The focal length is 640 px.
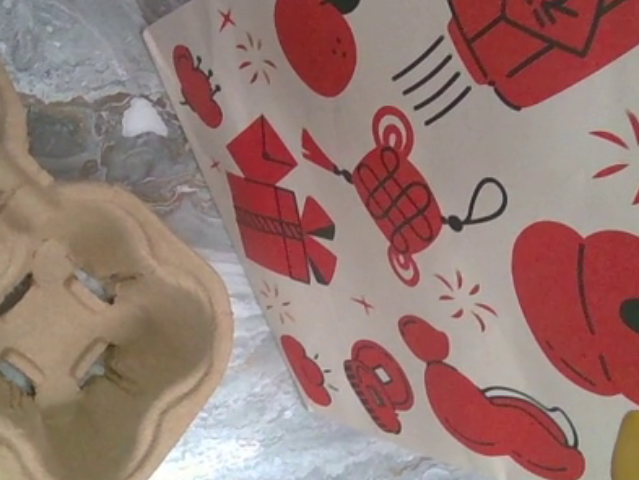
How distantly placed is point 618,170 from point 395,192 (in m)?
0.07

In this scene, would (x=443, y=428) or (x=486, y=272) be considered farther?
(x=443, y=428)

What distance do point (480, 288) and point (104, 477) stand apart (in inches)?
5.85

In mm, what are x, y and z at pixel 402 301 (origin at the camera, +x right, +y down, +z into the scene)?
(30, 22, 238)

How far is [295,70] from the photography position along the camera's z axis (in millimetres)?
221

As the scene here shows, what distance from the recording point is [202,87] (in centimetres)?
26.6

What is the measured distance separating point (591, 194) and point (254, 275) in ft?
0.60

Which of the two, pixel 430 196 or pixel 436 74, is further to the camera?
pixel 430 196

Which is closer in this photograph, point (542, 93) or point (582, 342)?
point (542, 93)

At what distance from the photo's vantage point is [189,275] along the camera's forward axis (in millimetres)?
245

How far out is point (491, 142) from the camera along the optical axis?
0.572ft

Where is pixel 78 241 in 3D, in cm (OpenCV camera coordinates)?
(-9.5, 0.1, 24.7)

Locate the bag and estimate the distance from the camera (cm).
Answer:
(517, 145), 16.9 cm

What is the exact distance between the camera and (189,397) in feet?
0.81

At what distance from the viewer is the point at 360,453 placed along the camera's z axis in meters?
0.36

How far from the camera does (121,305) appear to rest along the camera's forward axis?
26.8cm

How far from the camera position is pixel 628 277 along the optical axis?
16.2 cm
